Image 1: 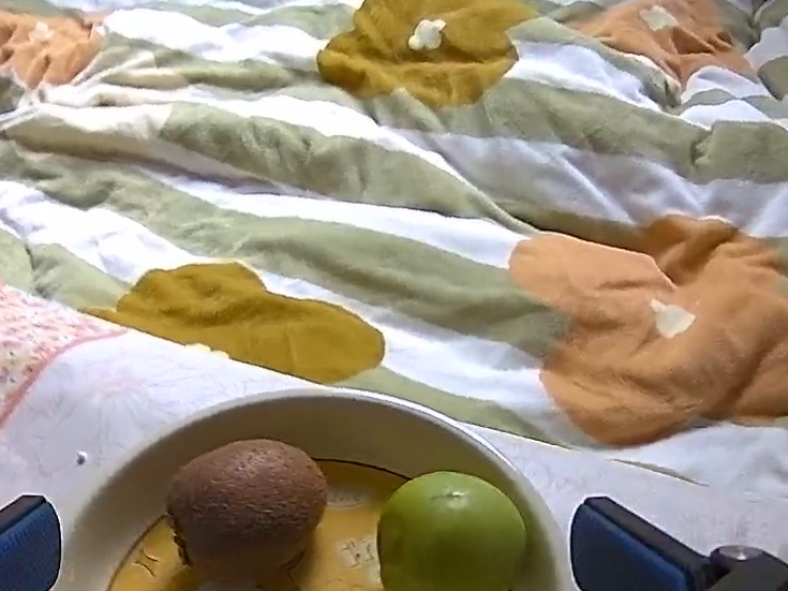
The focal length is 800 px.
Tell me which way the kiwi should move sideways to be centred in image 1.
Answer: right
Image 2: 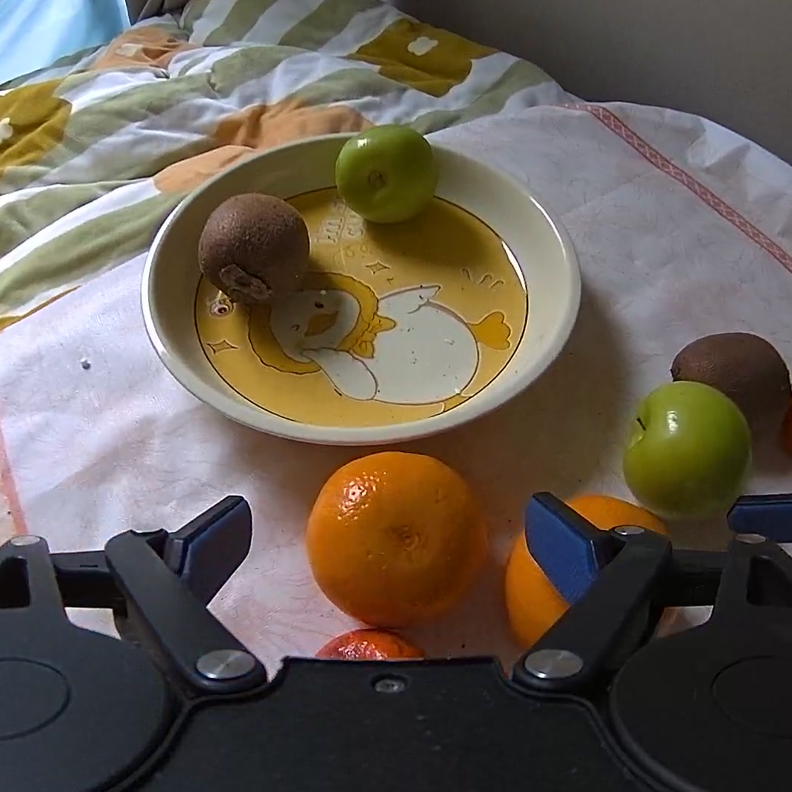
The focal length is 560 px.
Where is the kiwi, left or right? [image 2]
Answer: left
